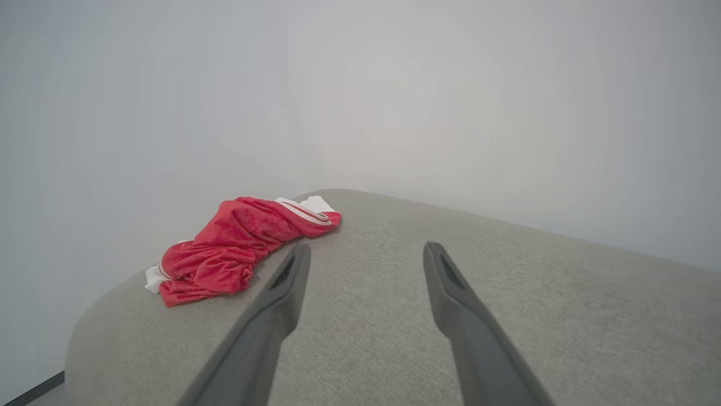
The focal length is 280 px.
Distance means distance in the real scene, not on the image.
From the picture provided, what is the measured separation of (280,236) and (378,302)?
0.175m

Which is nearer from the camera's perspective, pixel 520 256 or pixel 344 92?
pixel 520 256

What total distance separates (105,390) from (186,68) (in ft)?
2.519

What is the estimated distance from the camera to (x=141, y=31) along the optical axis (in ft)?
2.168

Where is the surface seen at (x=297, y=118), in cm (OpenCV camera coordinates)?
(-19.1, -25.8, 84.7)

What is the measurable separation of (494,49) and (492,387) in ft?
1.591

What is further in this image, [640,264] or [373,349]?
[640,264]

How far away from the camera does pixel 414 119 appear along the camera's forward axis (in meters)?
0.561

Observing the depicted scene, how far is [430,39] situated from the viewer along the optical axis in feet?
1.544

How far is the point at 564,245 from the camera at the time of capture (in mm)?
321

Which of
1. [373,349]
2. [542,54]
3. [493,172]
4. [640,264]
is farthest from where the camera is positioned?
[493,172]

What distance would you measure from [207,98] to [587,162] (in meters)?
0.890

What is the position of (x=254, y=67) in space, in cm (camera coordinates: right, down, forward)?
(-31.0, -40.0, 81.2)

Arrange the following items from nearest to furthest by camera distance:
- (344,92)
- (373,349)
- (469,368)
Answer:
(469,368)
(373,349)
(344,92)

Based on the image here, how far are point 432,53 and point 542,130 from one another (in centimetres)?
22.1

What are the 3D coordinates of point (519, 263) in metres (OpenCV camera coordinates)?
(0.174, 0.066, 0.299)

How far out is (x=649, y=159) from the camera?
1.143ft

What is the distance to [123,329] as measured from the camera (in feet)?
0.981

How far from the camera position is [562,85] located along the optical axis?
0.380 metres

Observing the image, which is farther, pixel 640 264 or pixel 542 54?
pixel 542 54

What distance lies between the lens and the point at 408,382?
7.86 inches

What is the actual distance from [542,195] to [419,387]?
1.298 feet

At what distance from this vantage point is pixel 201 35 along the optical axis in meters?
0.737
